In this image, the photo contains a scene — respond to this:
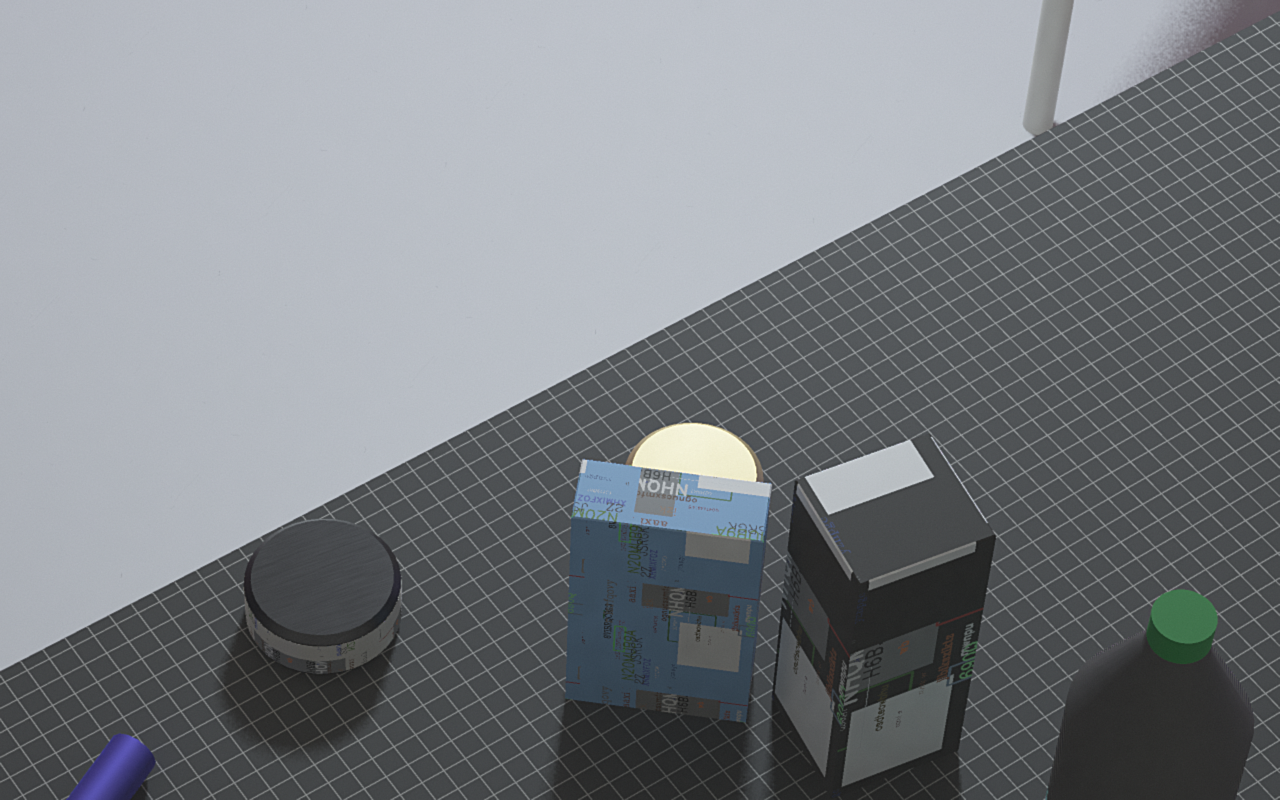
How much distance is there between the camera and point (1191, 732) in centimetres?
175.0

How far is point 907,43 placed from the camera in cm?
359.9

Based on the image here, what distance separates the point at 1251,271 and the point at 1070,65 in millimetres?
1334

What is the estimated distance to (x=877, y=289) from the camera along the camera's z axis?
7.403 feet

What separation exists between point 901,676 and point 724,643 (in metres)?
0.099

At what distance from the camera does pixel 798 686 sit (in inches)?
79.54

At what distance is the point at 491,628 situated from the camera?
2.093 m

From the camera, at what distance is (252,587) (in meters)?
2.061

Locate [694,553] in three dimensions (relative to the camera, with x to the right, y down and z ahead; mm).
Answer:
(28, 78, 1949)

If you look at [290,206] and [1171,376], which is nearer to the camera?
[1171,376]

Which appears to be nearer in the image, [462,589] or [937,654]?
[937,654]

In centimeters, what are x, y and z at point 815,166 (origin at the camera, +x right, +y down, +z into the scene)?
(16.0, -21.3, 349.6)

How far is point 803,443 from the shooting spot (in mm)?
2182

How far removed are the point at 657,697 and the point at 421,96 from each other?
156.1 cm

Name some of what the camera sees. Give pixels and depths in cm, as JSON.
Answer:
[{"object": "box", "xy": [880, 613], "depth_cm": 191.0}]

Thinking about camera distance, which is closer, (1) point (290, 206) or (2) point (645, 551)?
(2) point (645, 551)

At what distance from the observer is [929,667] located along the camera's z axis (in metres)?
1.972

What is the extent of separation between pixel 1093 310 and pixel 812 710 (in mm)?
368
